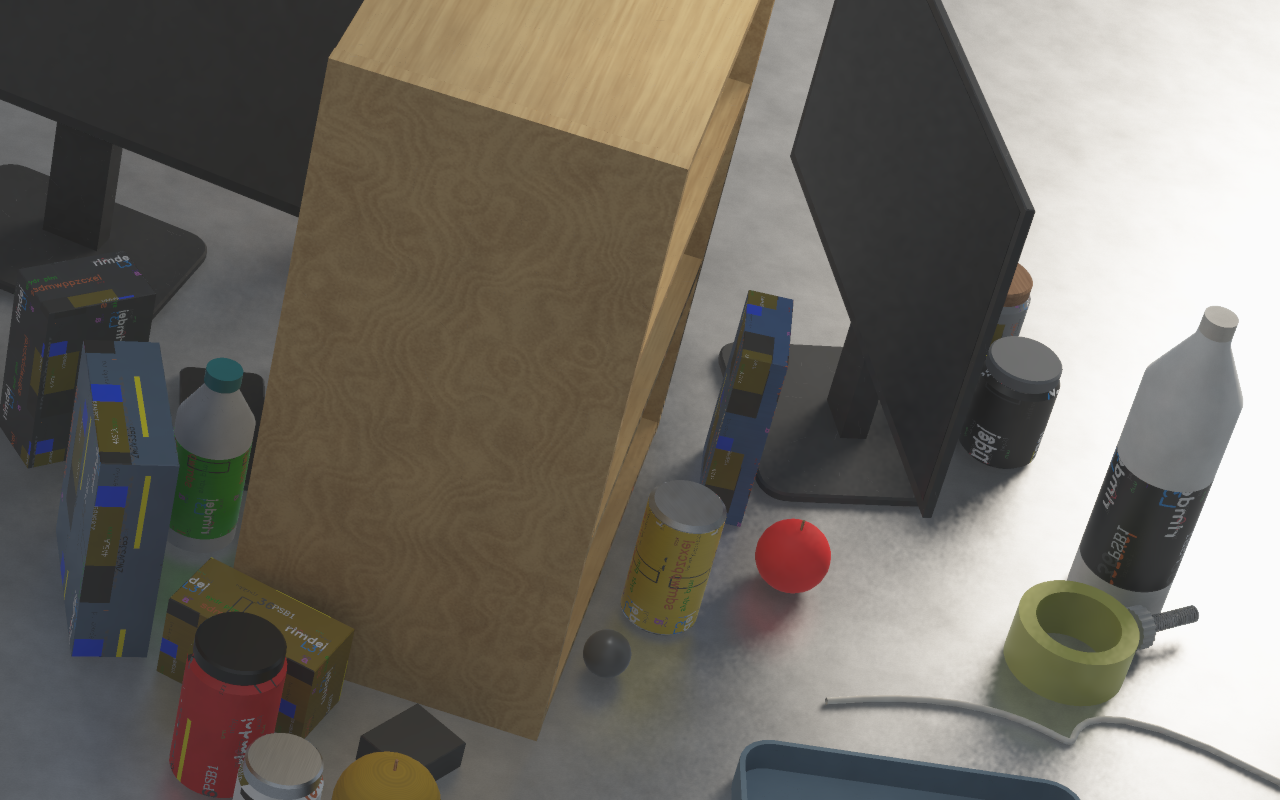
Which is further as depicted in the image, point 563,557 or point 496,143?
point 563,557

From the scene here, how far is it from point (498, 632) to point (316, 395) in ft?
0.81

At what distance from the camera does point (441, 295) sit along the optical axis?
8.680 feet

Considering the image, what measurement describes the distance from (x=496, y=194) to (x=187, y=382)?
628 mm

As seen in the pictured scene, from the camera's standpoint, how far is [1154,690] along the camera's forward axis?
3086 mm

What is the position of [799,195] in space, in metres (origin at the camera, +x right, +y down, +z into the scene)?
(0.159, -0.204, 3.571)

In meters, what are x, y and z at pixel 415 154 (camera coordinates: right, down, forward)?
(-0.161, -0.177, 2.580)

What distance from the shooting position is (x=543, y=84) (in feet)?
8.47

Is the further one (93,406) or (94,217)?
(94,217)

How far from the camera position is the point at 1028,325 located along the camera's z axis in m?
3.48

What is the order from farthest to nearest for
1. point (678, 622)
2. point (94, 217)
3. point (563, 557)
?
point (94, 217) → point (678, 622) → point (563, 557)

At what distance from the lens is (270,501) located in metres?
2.79

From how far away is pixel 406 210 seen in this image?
2610 millimetres

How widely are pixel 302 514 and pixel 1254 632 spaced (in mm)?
901

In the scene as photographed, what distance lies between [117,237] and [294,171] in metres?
0.24

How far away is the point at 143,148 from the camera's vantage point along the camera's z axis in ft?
10.33

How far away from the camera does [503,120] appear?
100.26 inches
